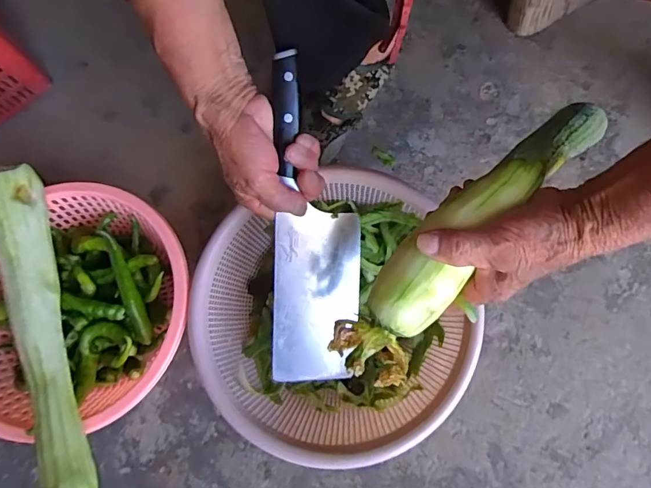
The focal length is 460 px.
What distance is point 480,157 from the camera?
0.552m

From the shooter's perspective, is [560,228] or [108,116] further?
[108,116]

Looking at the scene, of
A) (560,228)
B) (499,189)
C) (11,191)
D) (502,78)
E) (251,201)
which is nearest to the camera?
(560,228)

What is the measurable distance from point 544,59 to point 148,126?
525mm

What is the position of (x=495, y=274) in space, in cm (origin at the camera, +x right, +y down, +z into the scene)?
(11.9, 2.0, 31.7)

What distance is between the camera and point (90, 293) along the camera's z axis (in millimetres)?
486

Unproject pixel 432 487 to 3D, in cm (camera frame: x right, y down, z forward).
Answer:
(11.2, 24.9, 49.3)

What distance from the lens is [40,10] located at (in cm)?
63.2

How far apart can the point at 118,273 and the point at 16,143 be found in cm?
28.6

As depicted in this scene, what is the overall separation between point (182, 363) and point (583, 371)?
440mm

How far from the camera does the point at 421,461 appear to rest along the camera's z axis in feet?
1.638

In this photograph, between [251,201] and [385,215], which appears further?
[385,215]

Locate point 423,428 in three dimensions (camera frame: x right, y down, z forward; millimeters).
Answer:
(87, 160, 415)

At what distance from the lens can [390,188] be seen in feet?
1.507

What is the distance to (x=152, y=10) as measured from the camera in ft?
1.047

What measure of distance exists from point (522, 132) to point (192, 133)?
0.422m

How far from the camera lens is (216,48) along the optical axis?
1.127 ft

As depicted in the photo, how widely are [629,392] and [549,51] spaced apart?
42.1 centimetres

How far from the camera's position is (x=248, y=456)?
0.511 m

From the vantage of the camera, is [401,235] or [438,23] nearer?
[401,235]

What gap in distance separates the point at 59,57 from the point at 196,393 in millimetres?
481

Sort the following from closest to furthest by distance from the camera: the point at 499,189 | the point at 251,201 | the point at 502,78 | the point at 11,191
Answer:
1. the point at 499,189
2. the point at 251,201
3. the point at 11,191
4. the point at 502,78

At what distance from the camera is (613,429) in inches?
19.25
